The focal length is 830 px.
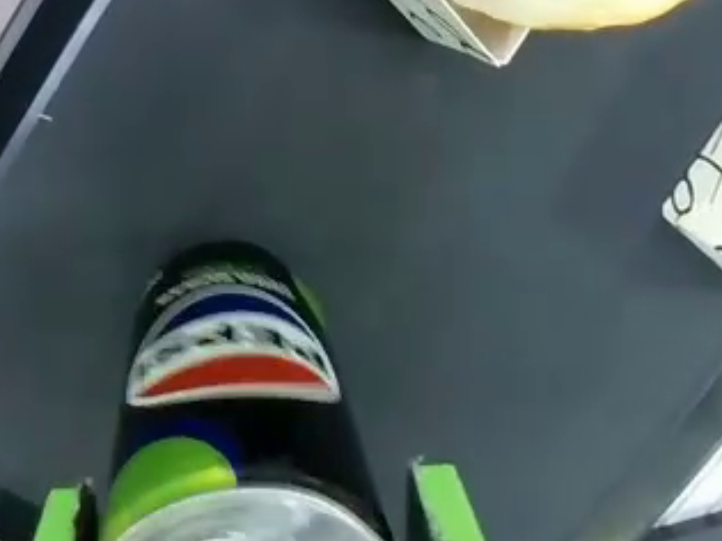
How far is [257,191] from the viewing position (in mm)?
222

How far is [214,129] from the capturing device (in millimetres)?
213

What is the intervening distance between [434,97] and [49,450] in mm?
155

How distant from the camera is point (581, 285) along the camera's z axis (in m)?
0.256

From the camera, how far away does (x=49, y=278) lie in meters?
0.217

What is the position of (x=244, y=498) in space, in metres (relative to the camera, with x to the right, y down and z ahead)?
(-0.016, 0.032, 0.111)

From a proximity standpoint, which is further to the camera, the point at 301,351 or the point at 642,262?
the point at 642,262

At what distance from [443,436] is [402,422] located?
0.016 meters

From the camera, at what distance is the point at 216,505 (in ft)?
0.364

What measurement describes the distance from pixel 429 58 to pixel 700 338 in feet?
0.458

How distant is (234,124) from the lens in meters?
0.213

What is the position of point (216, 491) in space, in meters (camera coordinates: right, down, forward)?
(-0.020, 0.031, 0.111)

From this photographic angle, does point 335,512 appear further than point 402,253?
No

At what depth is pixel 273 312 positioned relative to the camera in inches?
7.00

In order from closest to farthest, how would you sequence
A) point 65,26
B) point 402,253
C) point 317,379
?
point 317,379 → point 65,26 → point 402,253

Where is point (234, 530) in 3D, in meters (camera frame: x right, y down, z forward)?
(-0.017, 0.037, 0.113)

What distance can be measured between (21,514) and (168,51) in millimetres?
151

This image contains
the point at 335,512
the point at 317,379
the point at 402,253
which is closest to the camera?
the point at 335,512

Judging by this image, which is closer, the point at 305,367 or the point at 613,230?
the point at 305,367

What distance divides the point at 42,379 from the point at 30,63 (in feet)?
0.303

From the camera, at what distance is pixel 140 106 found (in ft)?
0.677

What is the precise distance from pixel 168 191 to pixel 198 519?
123 millimetres

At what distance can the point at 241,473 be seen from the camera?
4.52 inches
